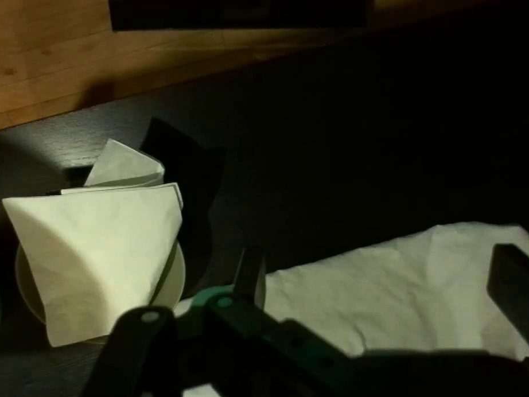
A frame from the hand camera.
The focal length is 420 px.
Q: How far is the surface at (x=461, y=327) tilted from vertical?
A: 61 deg
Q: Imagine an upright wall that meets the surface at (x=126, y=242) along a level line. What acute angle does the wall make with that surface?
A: 74 deg
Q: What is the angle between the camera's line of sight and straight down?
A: 11 deg
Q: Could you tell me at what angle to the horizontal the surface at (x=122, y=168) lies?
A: 16 deg
